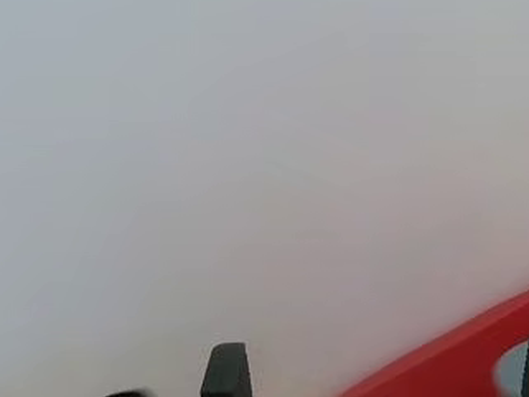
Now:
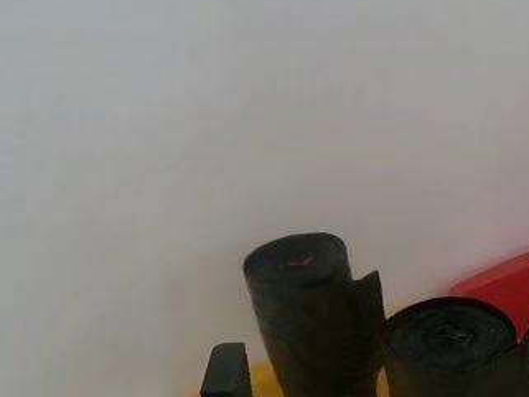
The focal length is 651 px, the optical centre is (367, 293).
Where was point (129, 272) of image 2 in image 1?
out of view
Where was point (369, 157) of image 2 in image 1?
[210, 290]
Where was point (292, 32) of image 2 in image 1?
[90, 192]
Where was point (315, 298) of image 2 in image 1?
out of view
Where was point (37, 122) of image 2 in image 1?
out of view
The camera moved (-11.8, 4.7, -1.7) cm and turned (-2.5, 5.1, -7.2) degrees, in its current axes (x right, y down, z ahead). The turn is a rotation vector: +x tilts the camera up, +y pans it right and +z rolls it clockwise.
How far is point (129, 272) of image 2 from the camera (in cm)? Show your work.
Same point in image 1: out of view, so can't triangulate
Estimated depth ≈ 31.5 cm
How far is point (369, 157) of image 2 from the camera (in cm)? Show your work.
Same point in image 1: (210, 290)
Lens distortion: small
Without the rotation = (210, 290) rotated by (2.5, -5.1, 7.2) degrees = (150, 237)
Disparity in x = 150 - 369 = -219 px
Pixels from centre = 150 - 367 = -217 px
Depth = (focal length × move right - pixels from centre × move ahead) / disparity = (651 × (-11.8) - (-217) × (-1.7)) / (-219) = (-7681.8 - 368.9) / (-219) = -8050.7 / (-219) = 36.8 cm
